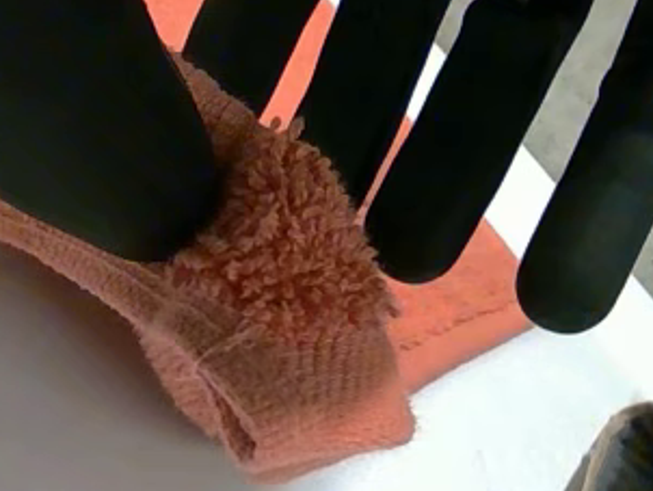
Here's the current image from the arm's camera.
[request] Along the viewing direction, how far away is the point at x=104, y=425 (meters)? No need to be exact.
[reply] 0.19 m
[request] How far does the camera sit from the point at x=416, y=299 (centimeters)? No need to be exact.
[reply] 34 cm
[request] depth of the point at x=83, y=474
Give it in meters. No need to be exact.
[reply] 0.18 m
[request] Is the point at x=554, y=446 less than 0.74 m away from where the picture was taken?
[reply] yes
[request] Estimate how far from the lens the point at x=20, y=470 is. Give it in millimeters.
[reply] 168 mm
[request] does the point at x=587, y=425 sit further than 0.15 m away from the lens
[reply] yes
